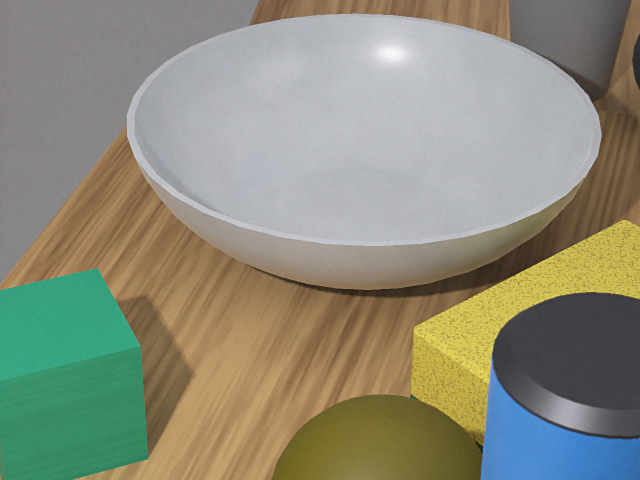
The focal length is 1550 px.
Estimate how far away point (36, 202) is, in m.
1.837
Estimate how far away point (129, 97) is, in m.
2.058
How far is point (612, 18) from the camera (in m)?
0.715
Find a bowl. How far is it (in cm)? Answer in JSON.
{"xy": [363, 146], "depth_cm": 69.2}
